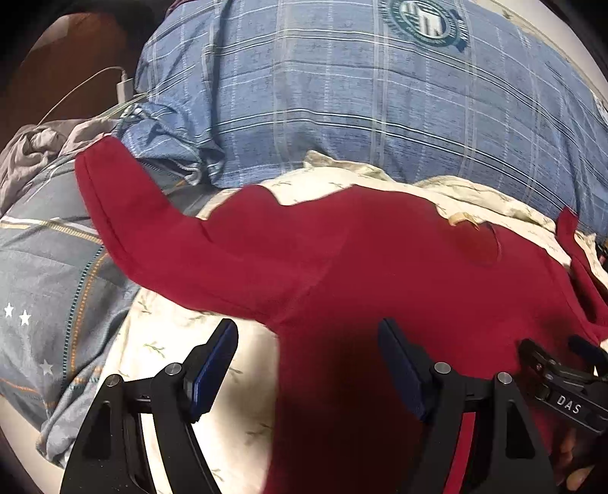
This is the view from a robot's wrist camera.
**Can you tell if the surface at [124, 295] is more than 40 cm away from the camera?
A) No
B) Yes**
A

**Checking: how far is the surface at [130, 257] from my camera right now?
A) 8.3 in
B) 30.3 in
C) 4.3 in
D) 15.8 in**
A

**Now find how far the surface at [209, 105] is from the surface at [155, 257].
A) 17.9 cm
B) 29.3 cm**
B

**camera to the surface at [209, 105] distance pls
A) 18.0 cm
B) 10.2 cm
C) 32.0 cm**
C

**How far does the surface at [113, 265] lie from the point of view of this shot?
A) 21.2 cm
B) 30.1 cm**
A

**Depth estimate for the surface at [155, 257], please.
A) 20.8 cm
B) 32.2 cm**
A

